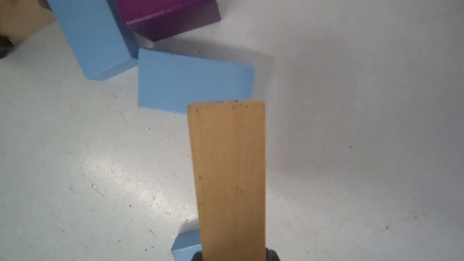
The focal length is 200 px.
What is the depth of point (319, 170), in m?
0.13
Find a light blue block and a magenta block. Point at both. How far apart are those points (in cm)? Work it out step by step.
Light blue block: at (103, 43), depth ≈ 10.3 cm
Magenta block: at (165, 6), depth ≈ 8.6 cm
Offset in the image plane ≈ 3.8 cm
Depth offset = 10.3 - 8.6 = 1.7 cm
Distance = √(offset in the image plane² + depth offset²) = √(3.8² + 1.7²) = 4.2 cm
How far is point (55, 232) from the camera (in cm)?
14.7
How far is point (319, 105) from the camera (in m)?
0.12
